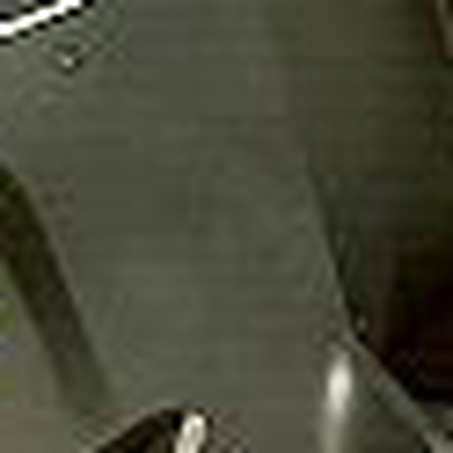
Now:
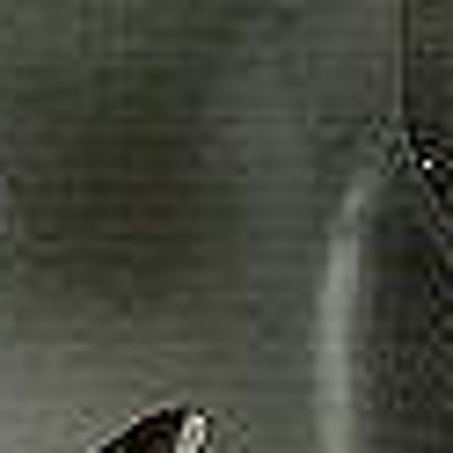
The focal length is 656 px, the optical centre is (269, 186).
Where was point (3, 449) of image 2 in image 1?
out of view
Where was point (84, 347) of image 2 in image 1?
out of view
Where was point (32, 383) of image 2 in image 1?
out of view
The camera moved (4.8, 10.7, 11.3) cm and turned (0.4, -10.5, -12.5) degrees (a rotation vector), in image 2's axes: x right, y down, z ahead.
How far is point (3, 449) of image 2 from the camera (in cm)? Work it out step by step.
Same point in image 1: out of view, so can't triangulate
Depth ≈ 16.6 cm
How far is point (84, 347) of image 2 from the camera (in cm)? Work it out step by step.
Same point in image 1: out of view, so can't triangulate
Depth ≈ 17.1 cm
